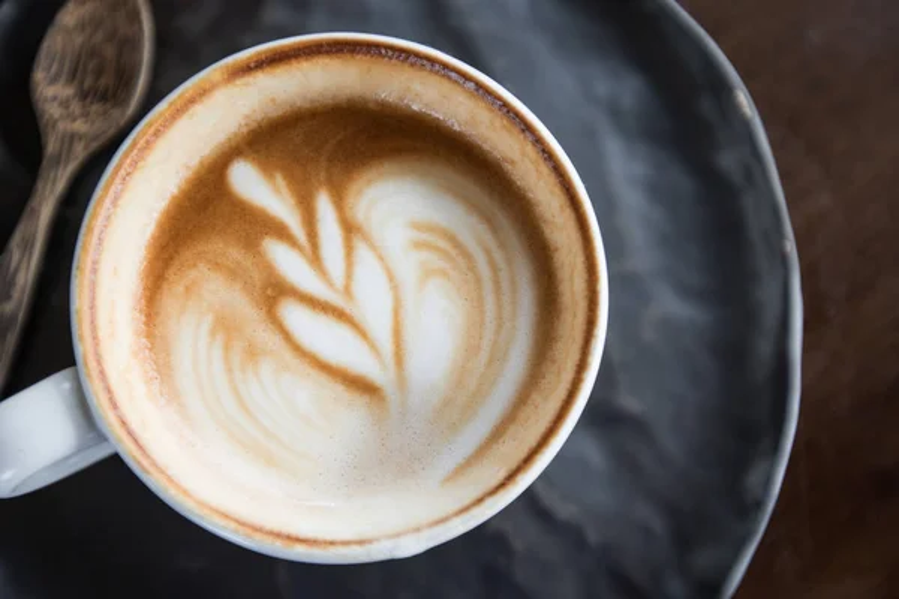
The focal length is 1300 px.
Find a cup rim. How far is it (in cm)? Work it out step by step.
Position in the image: (457, 517)
Edge pixels: (331, 36), (394, 557)
Apparent span = sqrt((394 - 331)**2 + (557 - 36)**2) = 525 px
Physical span ~ 8.5 cm
Depth = focal length * physical span / apparent span = 1300 * 8.5 / 525 = 21.0 cm
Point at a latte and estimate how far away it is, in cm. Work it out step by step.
Position in the image: (336, 297)
Edge pixels: (84, 342), (597, 243)
Apparent span = sqrt((597 - 84)**2 + (342 - 243)**2) = 522 px
Physical span ~ 9.3 cm
Depth = focal length * physical span / apparent span = 1300 * 9.3 / 522 = 23.2 cm
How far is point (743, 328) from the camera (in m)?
0.242
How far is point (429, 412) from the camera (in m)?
0.230
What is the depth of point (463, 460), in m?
0.225
